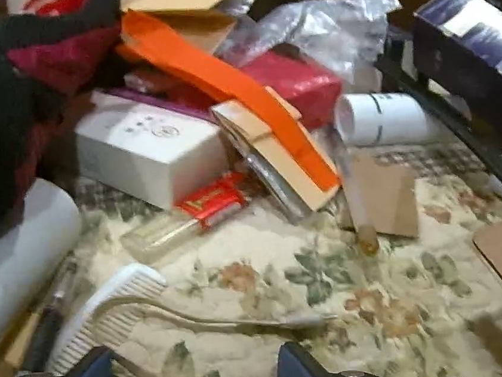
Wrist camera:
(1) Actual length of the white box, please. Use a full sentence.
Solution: The actual length of the white box is close to 8.7 centimeters.
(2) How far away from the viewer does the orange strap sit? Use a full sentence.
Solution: Seen from the camera, the orange strap lies at a depth of 24.9 centimeters.
